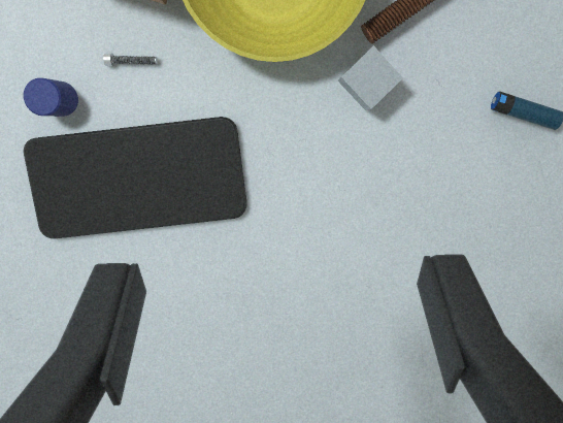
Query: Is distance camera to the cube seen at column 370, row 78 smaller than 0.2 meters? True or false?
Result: false
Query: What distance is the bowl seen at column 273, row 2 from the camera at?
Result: 0.354 meters
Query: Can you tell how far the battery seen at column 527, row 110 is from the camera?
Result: 0.353 meters
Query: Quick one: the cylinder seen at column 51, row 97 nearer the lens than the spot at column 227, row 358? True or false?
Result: true
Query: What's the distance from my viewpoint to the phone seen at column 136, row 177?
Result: 0.374 meters
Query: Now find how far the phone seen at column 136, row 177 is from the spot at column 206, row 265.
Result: 0.085 meters
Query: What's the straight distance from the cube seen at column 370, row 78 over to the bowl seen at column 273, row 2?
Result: 0.090 meters
